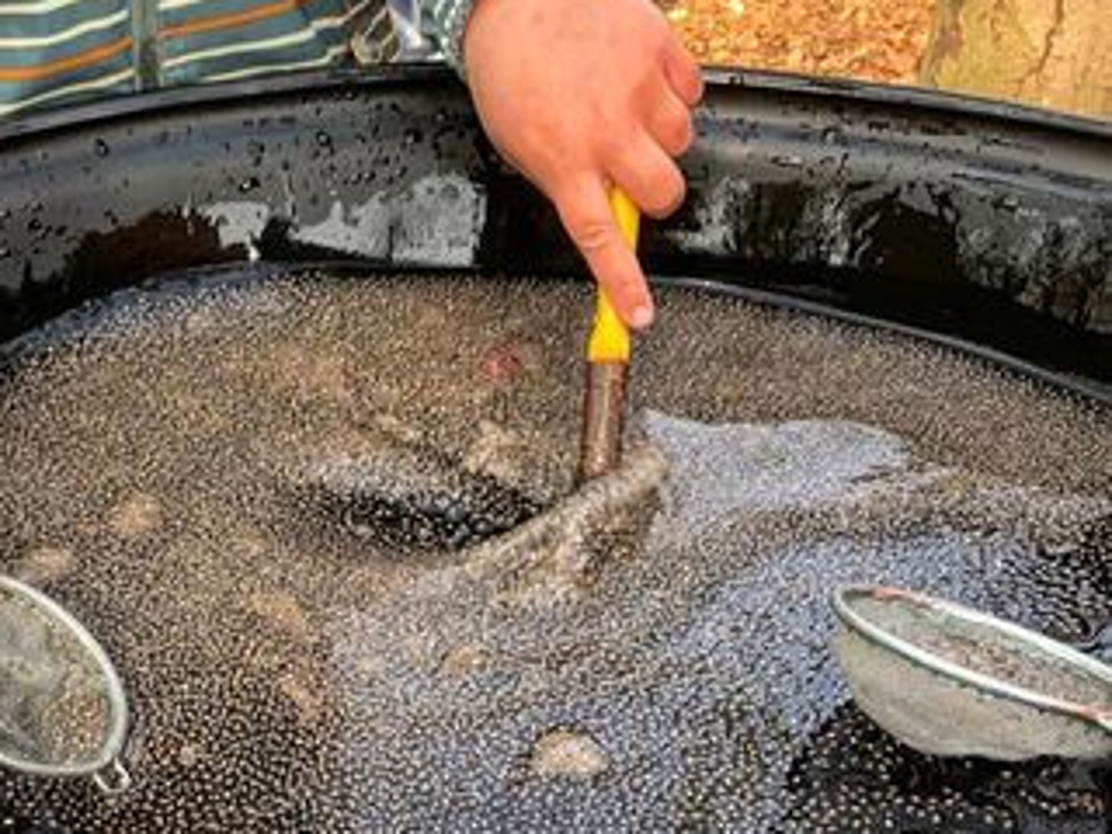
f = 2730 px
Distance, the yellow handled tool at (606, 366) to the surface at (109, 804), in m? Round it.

0.23 meters.

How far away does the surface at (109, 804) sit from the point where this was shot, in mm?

851 millimeters.

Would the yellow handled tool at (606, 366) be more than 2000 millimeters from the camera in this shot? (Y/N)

N.

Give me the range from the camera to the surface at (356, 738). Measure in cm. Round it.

87 centimeters.

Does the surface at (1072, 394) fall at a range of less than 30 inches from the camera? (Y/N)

N.

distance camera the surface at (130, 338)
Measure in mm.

1031 millimeters.

